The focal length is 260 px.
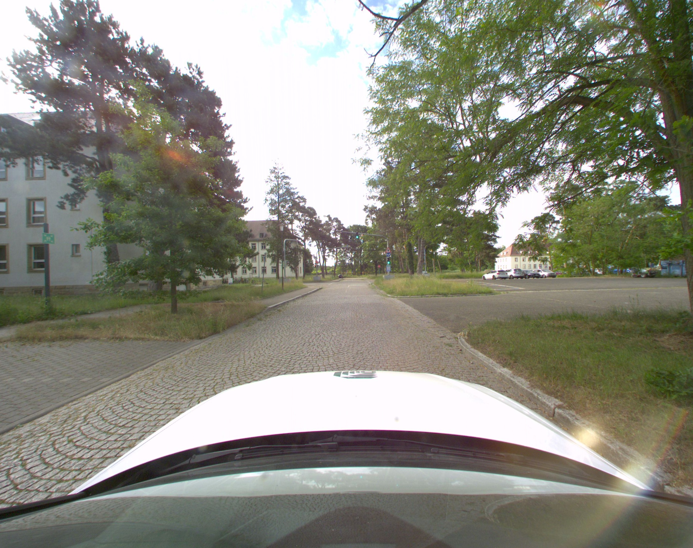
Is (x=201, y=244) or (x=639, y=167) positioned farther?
(x=201, y=244)

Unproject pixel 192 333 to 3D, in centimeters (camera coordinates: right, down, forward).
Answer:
(-428, 161, 700)

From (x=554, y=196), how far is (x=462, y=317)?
163 inches

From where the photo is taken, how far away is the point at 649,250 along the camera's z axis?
7.68 feet

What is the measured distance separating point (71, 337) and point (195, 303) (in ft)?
16.2

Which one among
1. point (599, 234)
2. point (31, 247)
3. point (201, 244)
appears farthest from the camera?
point (599, 234)

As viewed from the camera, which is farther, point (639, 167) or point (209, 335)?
point (209, 335)

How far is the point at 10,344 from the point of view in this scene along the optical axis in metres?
6.40

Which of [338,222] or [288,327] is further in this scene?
[338,222]

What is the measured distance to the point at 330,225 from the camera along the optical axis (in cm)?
8000

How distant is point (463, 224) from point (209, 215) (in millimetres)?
9514

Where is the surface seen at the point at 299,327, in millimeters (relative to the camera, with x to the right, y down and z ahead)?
(-1476, 1552, 7378)

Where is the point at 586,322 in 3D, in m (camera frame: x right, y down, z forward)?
(5.38, 1.12, 5.93)

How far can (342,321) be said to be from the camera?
803 cm

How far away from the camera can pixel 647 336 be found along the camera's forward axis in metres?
4.58

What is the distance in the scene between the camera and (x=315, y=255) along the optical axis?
5688cm

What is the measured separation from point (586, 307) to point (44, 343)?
55.1 ft

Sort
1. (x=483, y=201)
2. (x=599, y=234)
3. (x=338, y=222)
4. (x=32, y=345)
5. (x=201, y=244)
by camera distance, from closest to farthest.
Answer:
(x=483, y=201) → (x=32, y=345) → (x=201, y=244) → (x=599, y=234) → (x=338, y=222)

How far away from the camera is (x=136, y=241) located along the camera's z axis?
995 cm

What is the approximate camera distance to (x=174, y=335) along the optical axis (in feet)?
22.8

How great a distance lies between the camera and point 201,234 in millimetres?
10485

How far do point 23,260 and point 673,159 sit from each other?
3286 centimetres

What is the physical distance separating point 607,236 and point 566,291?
77.0 feet
